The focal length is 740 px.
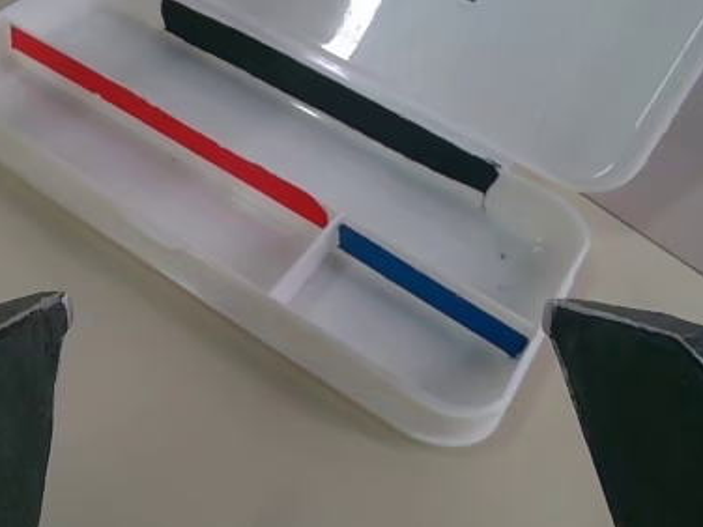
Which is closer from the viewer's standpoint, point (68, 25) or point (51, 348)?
point (51, 348)

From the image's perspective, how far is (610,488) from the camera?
92 mm

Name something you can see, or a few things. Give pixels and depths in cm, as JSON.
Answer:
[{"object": "thin red stick", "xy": [157, 126], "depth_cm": 23.0}, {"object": "thin blue stick", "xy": [429, 290], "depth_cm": 21.3}]

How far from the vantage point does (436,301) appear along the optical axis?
21.3 cm

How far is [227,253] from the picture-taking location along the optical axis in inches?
8.19

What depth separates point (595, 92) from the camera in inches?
9.21

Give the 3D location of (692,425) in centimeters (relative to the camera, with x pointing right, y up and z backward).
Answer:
(3.3, -1.6, -7.7)

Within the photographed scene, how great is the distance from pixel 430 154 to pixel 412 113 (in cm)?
1.5

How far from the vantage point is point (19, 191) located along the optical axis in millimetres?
204

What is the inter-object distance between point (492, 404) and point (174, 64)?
0.16 m

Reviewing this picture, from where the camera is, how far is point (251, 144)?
237 millimetres

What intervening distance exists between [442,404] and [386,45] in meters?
0.12

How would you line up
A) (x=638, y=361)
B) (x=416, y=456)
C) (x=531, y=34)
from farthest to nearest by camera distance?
(x=531, y=34)
(x=416, y=456)
(x=638, y=361)

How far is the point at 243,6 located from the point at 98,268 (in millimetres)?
116

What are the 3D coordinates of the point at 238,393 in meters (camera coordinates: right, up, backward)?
(-0.028, -0.032, -0.184)

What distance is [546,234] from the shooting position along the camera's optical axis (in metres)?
0.24

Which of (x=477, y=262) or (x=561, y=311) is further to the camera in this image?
(x=477, y=262)

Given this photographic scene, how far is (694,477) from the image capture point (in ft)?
0.25
